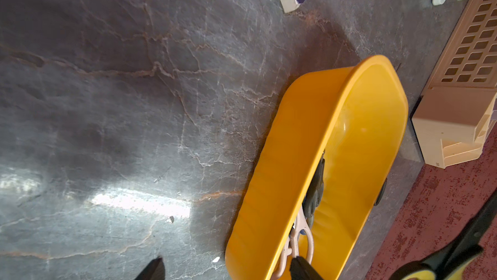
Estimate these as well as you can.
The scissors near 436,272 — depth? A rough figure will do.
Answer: Roughly 0.16 m
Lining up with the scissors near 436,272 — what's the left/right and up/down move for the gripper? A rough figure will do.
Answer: 0.18 m right / 0.07 m down
